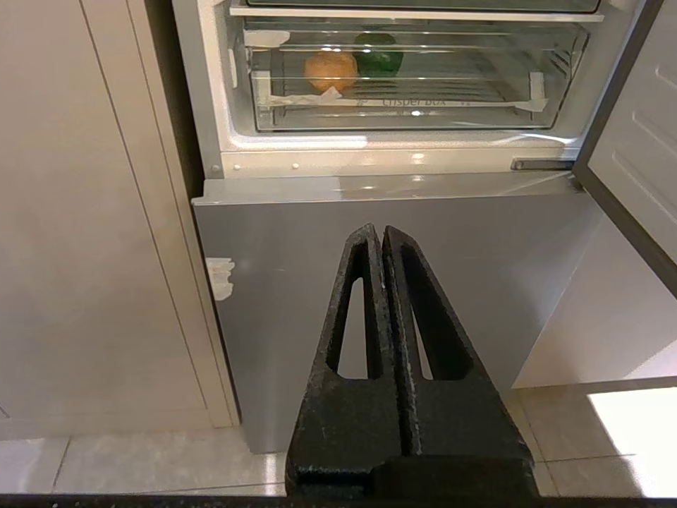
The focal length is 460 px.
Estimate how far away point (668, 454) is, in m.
1.22
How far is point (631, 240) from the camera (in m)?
0.57
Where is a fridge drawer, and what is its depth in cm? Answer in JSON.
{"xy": [410, 110], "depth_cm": 66.9}
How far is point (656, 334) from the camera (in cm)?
111.7
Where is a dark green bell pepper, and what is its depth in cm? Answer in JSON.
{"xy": [379, 57], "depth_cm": 61.5}
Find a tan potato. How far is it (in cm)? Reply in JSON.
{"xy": [330, 70], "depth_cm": 61.4}
